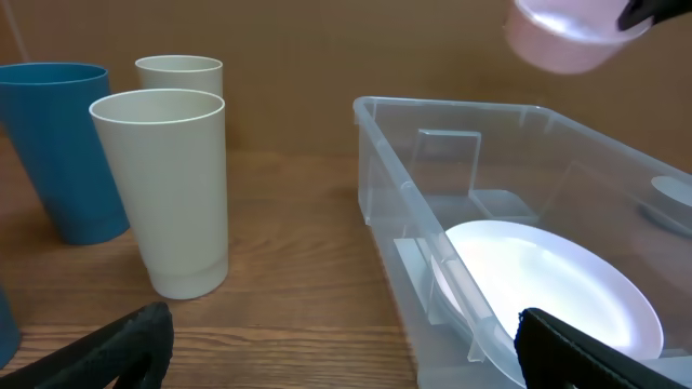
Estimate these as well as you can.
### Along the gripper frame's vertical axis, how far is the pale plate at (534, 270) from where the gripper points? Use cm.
Go 15.0 cm down.

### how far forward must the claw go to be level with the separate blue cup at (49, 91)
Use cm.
The separate blue cup at (49, 91): 21.5 cm.

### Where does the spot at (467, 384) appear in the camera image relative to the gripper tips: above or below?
In the camera image, the spot at (467, 384) is below the gripper tips.

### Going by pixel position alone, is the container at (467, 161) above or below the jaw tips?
In the 2D image, the container at (467, 161) is above the jaw tips.

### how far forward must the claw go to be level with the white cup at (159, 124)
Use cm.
The white cup at (159, 124): 14.9 cm.

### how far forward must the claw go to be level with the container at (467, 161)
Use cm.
The container at (467, 161): 39.4 cm.

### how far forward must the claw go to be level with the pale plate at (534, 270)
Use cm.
The pale plate at (534, 270): 21.1 cm.

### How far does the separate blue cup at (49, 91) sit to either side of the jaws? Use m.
About 0.239 m to the left.

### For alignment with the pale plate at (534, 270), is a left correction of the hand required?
No.

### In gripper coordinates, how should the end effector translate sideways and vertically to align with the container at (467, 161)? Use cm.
Shift 16.9 cm to the right and 10.2 cm down.

